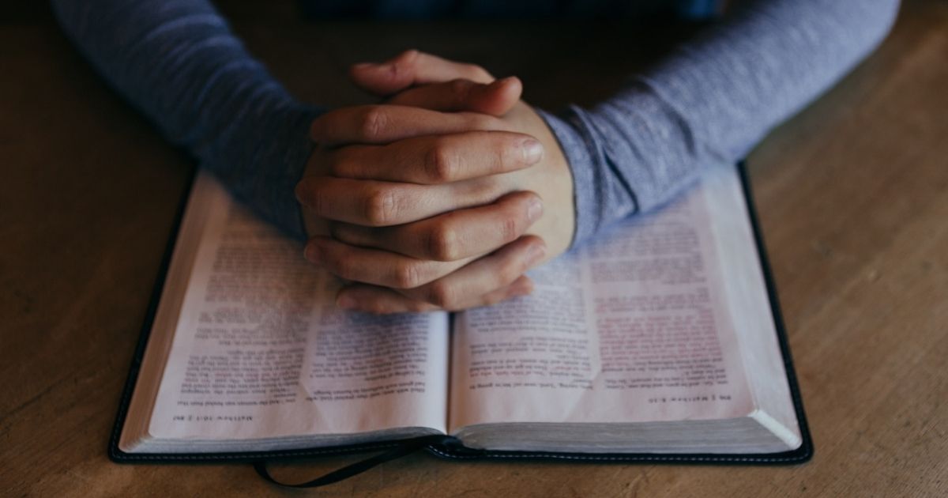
**How long would a straight line from the open bible at (475, 370) to the point at (810, 425) be? Roughly is fine.**
6 inches

**Which is the closer of the two, the point at (916, 10) or the point at (810, 425)?**
the point at (810, 425)

**What's the range from the camera to the open bible? Roughly is fine.**
20 inches

**How far off is the point at (688, 297) from whoever took this picture? Roughly is fine.**
21 inches

**Find the depth of the point at (109, 369). Roughly is fine.**
21 inches

